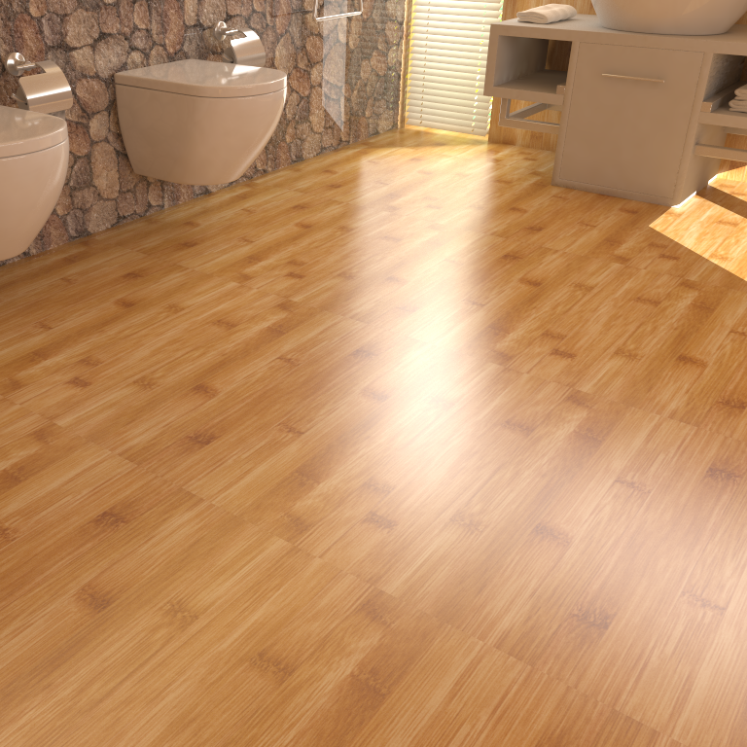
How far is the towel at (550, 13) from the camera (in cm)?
335.1
